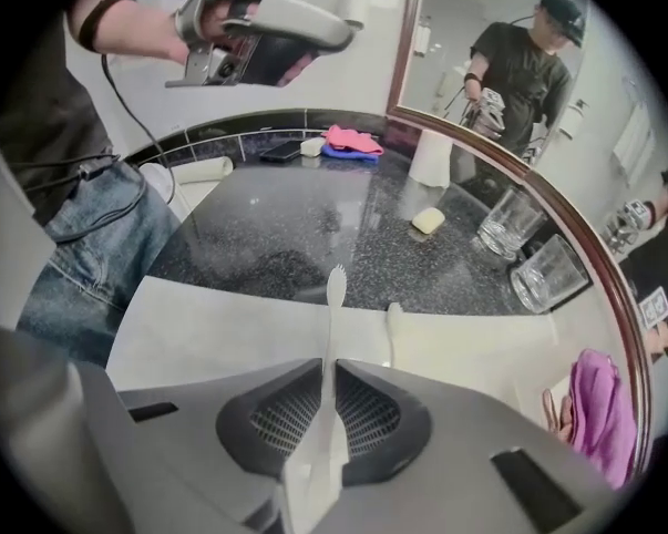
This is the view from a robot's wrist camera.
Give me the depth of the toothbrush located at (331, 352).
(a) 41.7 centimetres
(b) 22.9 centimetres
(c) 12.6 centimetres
(c)
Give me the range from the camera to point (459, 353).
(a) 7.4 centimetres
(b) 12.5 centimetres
(b)
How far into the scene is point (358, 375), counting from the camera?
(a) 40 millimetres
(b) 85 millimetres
(b)
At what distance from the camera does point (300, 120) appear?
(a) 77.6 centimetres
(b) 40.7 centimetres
(b)
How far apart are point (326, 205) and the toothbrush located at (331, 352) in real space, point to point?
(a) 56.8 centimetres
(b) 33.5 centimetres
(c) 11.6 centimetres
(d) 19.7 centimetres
(d)
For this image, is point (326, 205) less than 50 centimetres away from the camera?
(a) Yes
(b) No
(a)
